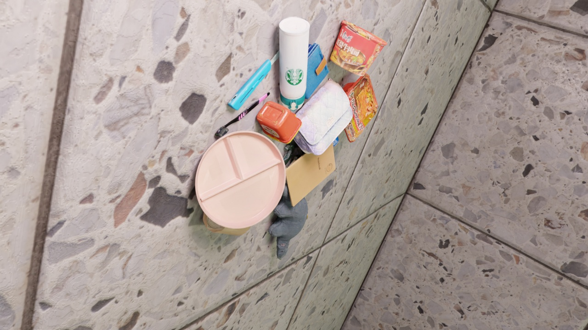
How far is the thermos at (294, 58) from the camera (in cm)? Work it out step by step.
Edge pixels: (294, 16), (294, 111)
Real span across the view ~ 22.1 cm
Apparent span = 111 - 16 = 95 px
Focal length ~ 420 px
Depth = focal length * real span / apparent span = 420 * 22.1 / 95 = 97.7 cm
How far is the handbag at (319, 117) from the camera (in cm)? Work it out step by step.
Edge pixels: (346, 94), (297, 145)
Real span across the view ~ 19.7 cm
Apparent span = sqrt((346 - 297)**2 + (145 - 94)**2) = 71 px
Depth = focal length * real span / apparent span = 420 * 19.7 / 71 = 116.5 cm
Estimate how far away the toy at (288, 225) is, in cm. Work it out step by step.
Edge pixels: (304, 198), (277, 257)
Real span across the view ~ 21.3 cm
Apparent span = sqrt((304 - 277)**2 + (257 - 198)**2) = 65 px
Depth = focal length * real span / apparent span = 420 * 21.3 / 65 = 137.6 cm
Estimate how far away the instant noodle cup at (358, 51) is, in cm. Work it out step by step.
Edge pixels: (341, 22), (386, 44)
Real span across the view ~ 13.9 cm
Apparent span = sqrt((386 - 341)**2 + (44 - 22)**2) = 50 px
Depth = focal length * real span / apparent span = 420 * 13.9 / 50 = 116.8 cm
